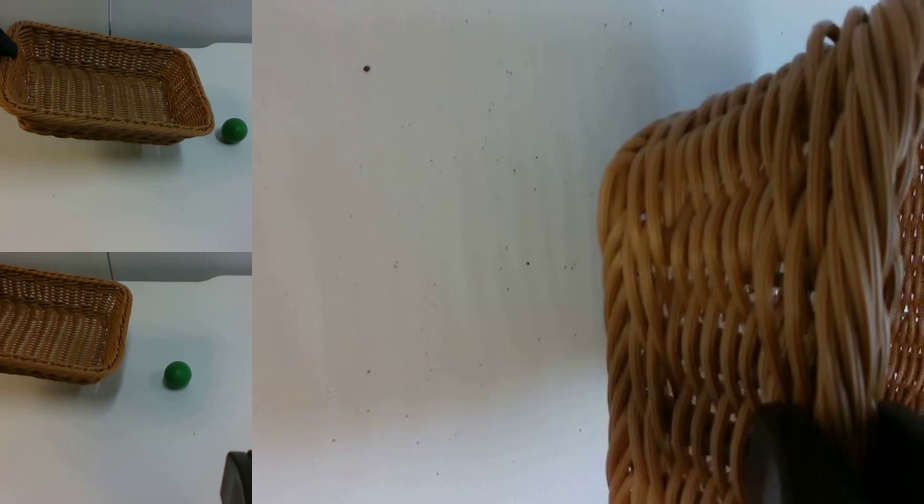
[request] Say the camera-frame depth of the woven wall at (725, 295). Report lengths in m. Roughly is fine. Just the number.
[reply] 0.14
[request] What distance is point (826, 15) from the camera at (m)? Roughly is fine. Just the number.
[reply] 0.44
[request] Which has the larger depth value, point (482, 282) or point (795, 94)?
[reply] point (482, 282)
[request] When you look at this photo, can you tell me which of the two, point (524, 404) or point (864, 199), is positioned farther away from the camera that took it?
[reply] point (524, 404)
